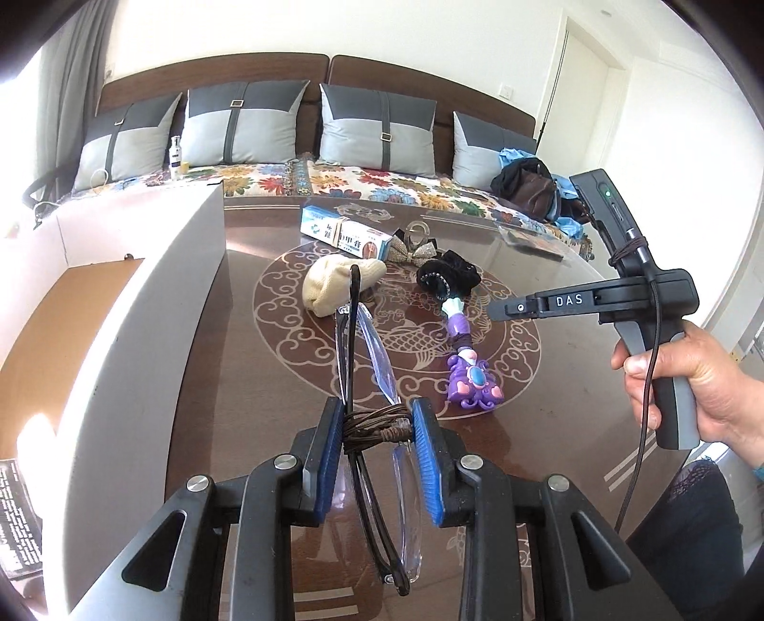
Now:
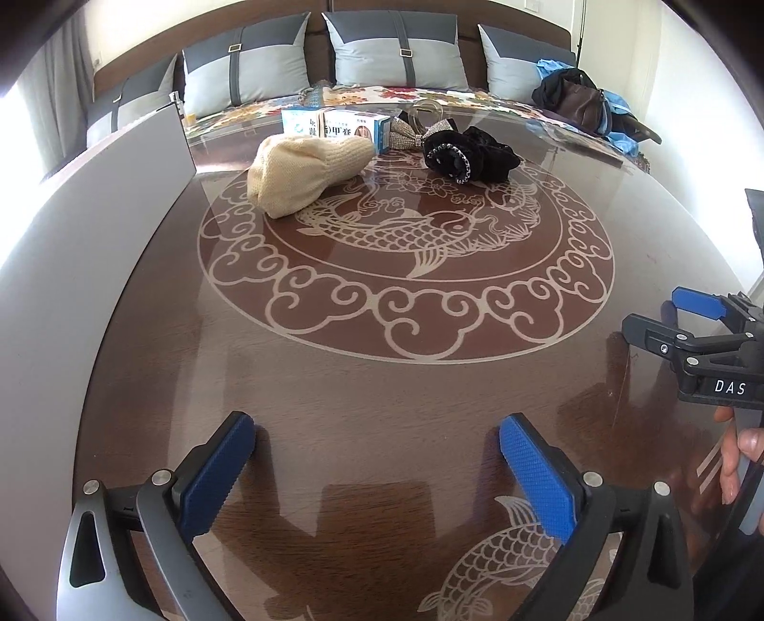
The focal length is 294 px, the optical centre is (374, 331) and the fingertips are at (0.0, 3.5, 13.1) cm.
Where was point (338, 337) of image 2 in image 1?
[380, 404]
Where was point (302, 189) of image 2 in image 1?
[342, 299]
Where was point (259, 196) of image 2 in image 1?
[315, 302]
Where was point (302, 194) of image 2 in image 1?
[341, 302]
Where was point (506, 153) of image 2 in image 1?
[473, 275]
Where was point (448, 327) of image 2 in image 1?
[439, 399]
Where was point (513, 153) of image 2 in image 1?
[476, 273]
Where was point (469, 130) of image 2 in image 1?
[447, 253]
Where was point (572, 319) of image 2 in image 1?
[508, 393]
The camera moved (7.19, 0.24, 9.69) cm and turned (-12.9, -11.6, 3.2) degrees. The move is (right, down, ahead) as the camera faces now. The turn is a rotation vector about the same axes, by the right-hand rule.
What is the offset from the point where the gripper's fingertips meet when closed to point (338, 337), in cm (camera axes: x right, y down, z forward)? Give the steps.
In image 1: (380, 404)
Lens distortion: small
Corrected for the turn = (380, 404) rotated by (12.9, 11.6, -3.2) degrees = (442, 335)
Parallax in x = 442 − 338 = 104 px
Pixels from centre = 442 − 374 = 68 px
Depth = (focal length × move right − pixels from centre × move ahead) / parallax = (294 × 7.19 − 68 × 9.69) / 104 = (2113.86 − 658.92) / 104 = 1454.94 / 104 = 14.0 cm
Right of the camera = (x − centre x) × depth / focal length = (338 − 374) × 14.0 / 294 = -1.7 cm
Down from the camera = (y − centre y) × depth / focal length = (337 − 331) × 14.0 / 294 = 0.3 cm
Offset = (right, down, depth) − fingertips = (-1.7, 0.3, 14.0) − (0.0, 3.5, 13.1) = (-1.7, -3.2, 0.9) cm
Would closing now pinch that exact spot? no
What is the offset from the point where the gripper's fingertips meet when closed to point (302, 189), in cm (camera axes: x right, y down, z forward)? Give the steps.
In image 1: (342, 299)
Lens distortion: too large to triangulate
Depth by eye ≈ 18.0 cm
Right of the camera ≈ -4.9 cm
Down from the camera ≈ -9.7 cm
Offset = (right, down, depth) − fingertips = (-4.9, -9.7, 18.0) − (0.0, 3.5, 13.1) = (-4.9, -13.2, 4.9) cm
Would closing now pinch that exact spot? no
